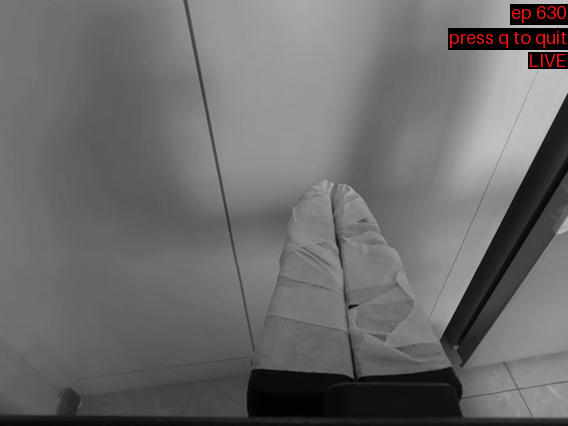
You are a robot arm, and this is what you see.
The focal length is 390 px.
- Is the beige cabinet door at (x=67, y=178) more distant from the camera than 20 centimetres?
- Yes
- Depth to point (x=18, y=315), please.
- 75.8 centimetres
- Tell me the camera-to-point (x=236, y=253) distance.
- 72.2 centimetres
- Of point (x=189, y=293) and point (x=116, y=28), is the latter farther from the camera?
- No
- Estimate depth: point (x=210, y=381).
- 109.5 centimetres
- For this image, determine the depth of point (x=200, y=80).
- 47.8 centimetres
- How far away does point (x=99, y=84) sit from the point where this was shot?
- 46.5 centimetres
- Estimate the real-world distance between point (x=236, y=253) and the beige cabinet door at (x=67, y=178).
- 30.1 centimetres
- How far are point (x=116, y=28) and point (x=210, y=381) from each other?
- 95.3 centimetres
